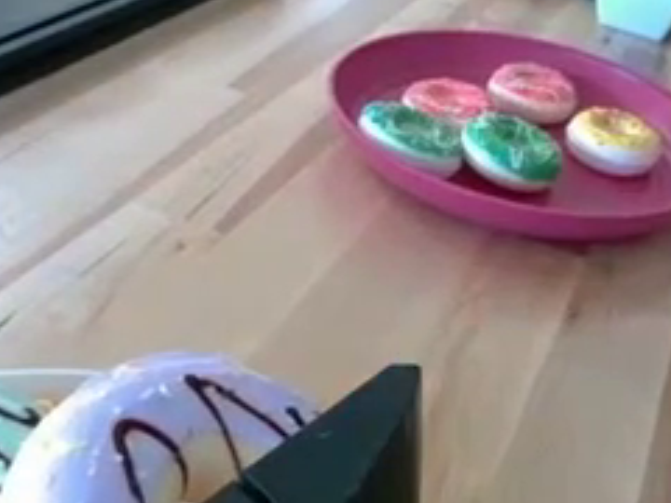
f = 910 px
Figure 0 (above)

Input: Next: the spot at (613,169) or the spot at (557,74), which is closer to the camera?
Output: The spot at (613,169), I think.
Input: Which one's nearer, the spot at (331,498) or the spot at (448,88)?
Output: That would be the spot at (331,498).
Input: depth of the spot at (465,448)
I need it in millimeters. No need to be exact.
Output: 283 millimeters from the camera.
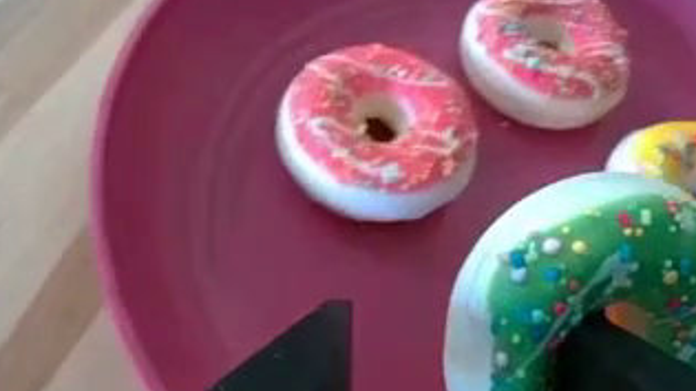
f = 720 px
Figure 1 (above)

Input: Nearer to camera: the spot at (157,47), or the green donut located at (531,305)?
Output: That's the green donut located at (531,305).
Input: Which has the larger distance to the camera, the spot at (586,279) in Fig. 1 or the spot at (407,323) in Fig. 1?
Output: My answer is the spot at (407,323) in Fig. 1.
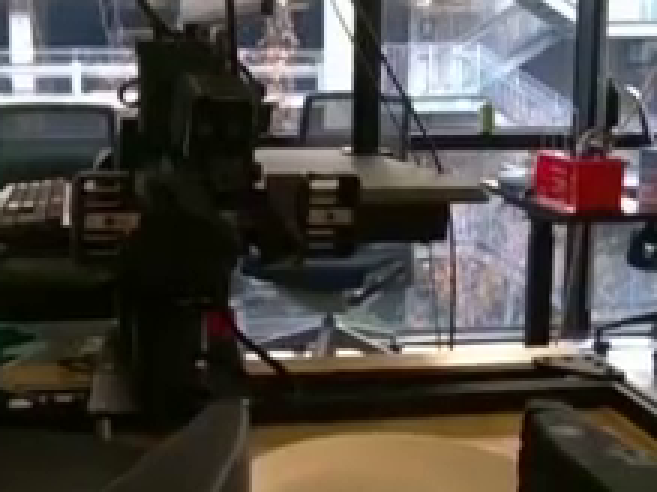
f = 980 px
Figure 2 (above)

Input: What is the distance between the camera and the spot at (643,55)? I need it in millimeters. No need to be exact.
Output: I'd estimate 3726 millimeters.
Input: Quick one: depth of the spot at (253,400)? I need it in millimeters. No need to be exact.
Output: 782 millimeters from the camera.
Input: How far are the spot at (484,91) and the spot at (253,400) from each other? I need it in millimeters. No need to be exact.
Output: I get 2999 millimeters.
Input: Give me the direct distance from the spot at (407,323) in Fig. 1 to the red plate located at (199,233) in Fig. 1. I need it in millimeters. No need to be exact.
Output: Around 52 millimeters, point to point.
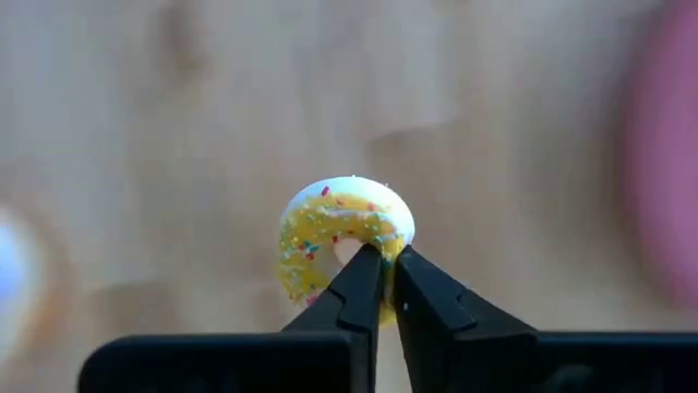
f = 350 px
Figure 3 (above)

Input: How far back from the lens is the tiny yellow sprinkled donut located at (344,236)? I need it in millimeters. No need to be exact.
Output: Maybe 106 millimeters.
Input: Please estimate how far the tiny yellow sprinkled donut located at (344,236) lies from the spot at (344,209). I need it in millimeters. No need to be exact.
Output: Close to 8 millimeters.
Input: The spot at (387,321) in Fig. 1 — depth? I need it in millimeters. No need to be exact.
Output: 164 millimeters, roughly.
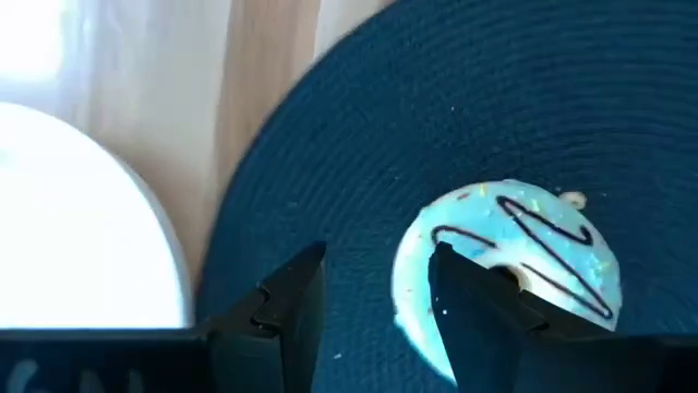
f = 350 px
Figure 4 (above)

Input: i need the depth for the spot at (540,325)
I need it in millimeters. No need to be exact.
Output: Estimated at 61 millimeters.
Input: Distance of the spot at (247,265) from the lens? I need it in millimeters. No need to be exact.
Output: The spot at (247,265) sits about 168 millimeters away.
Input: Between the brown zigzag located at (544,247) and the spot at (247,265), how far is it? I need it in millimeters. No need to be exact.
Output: The distance is about 127 millimeters.
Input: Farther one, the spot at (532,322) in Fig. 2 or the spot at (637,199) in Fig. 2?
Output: I think the spot at (532,322) in Fig. 2.
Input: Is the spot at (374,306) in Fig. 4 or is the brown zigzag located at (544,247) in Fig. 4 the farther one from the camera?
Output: The spot at (374,306) in Fig. 4 sits farther back.
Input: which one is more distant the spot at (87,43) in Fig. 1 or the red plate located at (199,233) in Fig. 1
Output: It would be the spot at (87,43) in Fig. 1.
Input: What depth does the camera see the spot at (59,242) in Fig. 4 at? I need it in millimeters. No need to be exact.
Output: 176 millimeters or so.
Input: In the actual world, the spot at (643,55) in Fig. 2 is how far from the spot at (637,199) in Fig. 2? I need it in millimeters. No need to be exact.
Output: It comes to 1290 millimeters.
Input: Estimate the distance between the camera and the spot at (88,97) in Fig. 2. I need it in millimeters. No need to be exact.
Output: It's about 3373 millimeters away.
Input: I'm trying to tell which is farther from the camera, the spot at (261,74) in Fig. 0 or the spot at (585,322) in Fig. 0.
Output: The spot at (261,74) in Fig. 0 is deeper.
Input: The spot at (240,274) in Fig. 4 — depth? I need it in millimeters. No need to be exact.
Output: 169 millimeters, roughly.
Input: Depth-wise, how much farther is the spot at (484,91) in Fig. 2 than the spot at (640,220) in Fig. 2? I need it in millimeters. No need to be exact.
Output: Close to 1104 millimeters.
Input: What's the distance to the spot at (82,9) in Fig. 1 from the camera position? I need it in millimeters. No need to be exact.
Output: Maybe 207 millimeters.
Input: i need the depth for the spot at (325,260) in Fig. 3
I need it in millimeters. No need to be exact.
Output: Estimated at 110 millimeters.
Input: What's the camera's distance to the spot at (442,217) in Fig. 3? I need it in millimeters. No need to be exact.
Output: About 165 millimeters from the camera.
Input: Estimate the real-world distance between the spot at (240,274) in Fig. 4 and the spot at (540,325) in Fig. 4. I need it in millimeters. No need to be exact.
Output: Somewhere around 139 millimeters.
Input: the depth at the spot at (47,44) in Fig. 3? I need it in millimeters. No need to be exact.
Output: About 155 millimeters.
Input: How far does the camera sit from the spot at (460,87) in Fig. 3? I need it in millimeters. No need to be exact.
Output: 160 millimeters.
